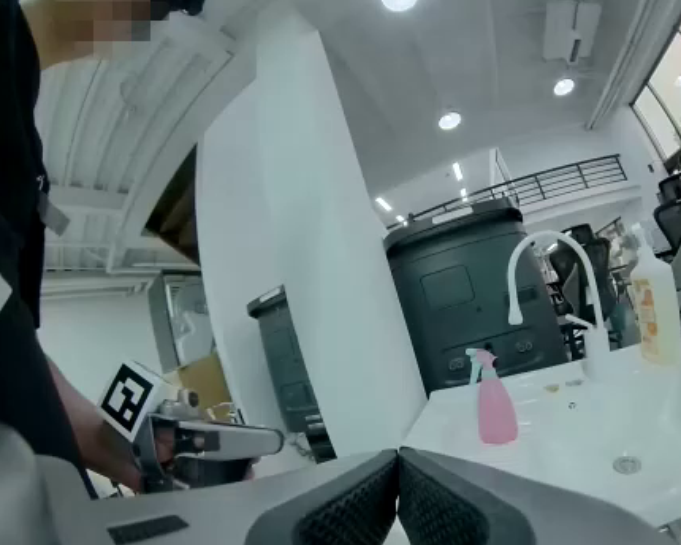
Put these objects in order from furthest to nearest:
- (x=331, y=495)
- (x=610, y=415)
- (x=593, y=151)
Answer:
(x=593, y=151) > (x=610, y=415) > (x=331, y=495)

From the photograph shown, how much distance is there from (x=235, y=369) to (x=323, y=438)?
0.574m

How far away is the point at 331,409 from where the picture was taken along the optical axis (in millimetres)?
538

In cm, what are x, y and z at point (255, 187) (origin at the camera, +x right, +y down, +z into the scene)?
(-48.7, -48.6, 139.8)

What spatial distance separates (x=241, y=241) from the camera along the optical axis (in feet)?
4.431

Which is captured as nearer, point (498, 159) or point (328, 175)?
point (328, 175)

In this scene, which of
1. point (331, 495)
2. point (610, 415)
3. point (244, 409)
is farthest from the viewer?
point (244, 409)

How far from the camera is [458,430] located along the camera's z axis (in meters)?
0.403

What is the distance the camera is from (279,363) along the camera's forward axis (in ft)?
3.555

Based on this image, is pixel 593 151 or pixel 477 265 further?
pixel 593 151

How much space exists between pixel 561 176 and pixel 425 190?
10.905 ft

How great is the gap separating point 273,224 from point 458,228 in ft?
1.804

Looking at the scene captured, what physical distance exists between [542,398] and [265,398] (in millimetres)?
1221

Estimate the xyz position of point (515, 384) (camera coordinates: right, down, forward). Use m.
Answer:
(0.422, 0.263, 0.437)

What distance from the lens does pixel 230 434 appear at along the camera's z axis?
19.8 cm

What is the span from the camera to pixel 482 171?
5.242m

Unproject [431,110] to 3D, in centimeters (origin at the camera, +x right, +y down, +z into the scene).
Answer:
(171.2, -354.6, 456.9)

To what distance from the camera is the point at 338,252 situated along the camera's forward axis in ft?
1.871

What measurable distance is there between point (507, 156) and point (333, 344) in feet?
21.658

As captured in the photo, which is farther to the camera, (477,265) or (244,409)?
(244,409)

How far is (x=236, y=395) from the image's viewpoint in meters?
1.150

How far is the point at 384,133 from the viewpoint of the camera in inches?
204.24

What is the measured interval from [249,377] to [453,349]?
40.49 inches
